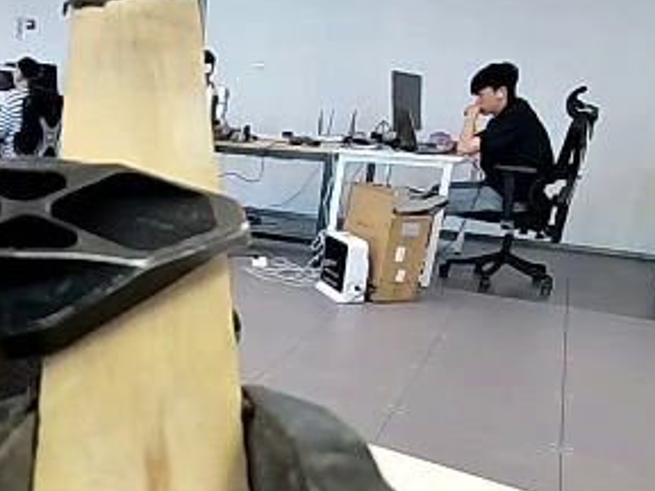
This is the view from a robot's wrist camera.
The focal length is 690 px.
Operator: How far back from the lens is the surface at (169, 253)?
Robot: Depth: 8.9 cm.
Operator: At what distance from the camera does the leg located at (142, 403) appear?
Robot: Depth: 8.5 cm.
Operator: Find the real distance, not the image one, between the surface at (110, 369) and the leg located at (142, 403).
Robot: Straight line: 0.6 cm.
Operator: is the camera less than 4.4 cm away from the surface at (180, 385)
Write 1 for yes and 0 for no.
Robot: 0
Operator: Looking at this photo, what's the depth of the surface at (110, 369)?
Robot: The camera is 8.6 cm from the surface at (110, 369).
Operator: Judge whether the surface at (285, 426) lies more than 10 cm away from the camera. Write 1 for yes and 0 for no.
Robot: 0
